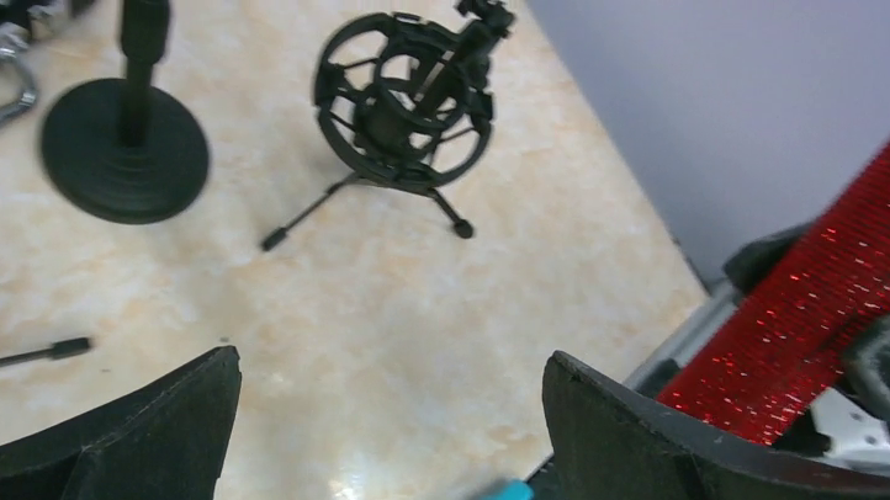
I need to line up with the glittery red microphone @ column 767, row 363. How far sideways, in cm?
right by 12.8 centimeters
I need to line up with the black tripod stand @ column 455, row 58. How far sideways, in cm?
right by 3.7 centimeters
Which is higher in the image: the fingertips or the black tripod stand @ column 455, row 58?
the black tripod stand @ column 455, row 58
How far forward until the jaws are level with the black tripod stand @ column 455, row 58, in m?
0.198 meters
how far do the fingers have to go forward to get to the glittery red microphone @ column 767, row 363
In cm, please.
1.5 centimeters
